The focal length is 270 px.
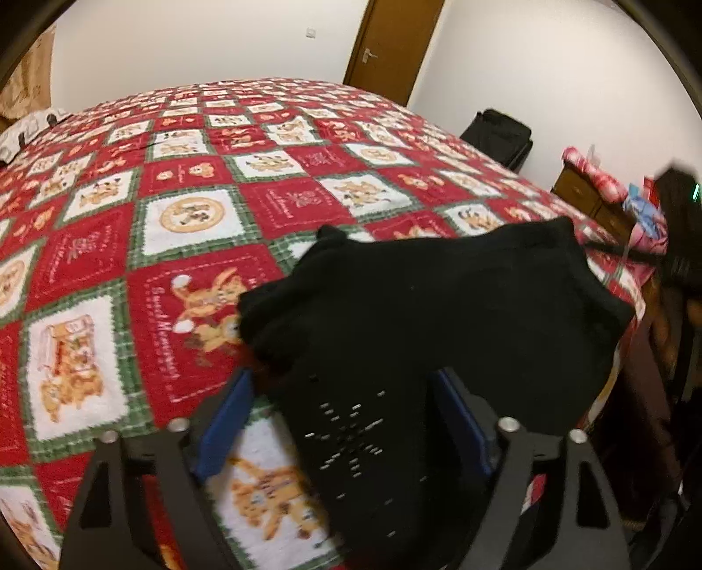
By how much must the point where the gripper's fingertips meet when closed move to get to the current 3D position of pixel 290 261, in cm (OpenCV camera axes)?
(-3.3, -5.9, 3.8)

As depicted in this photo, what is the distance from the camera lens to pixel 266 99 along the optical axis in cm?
55.0

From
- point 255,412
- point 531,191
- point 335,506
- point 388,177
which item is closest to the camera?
point 335,506

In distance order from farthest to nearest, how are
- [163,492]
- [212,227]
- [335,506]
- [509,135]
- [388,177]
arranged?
1. [509,135]
2. [388,177]
3. [212,227]
4. [335,506]
5. [163,492]

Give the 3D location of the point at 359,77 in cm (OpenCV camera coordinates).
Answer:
(16.9, -213.4, 193.3)

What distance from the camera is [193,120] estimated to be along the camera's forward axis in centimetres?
35.1

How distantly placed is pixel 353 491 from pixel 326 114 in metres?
0.61

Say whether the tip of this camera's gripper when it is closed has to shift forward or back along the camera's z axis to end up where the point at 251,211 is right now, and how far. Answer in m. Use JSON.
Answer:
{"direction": "forward", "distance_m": 0.066}

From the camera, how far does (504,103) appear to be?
62.45 inches

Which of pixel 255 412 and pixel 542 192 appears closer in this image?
pixel 255 412

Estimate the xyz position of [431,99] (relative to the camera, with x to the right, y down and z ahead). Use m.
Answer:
(0.971, -2.177, 2.208)

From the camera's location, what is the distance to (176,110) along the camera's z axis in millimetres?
386

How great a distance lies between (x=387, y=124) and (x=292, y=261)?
57.6 centimetres

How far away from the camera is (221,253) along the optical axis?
0.16 m

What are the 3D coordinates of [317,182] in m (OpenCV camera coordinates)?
(-0.026, -0.121, 0.260)

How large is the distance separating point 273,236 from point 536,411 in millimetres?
189

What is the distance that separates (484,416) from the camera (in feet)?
0.23

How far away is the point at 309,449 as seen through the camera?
0.09 m

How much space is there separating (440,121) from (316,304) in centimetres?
302.0

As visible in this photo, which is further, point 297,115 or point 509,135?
point 509,135

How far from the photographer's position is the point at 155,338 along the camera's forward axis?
0.11 meters

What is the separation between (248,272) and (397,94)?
3134 millimetres

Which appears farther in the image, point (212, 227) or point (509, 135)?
point (509, 135)

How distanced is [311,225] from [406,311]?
0.12 meters

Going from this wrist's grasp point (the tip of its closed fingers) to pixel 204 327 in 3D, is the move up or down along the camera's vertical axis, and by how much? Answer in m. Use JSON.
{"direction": "up", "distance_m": 0.021}

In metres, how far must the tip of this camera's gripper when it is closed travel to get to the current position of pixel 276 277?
0.07

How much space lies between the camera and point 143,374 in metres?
0.10
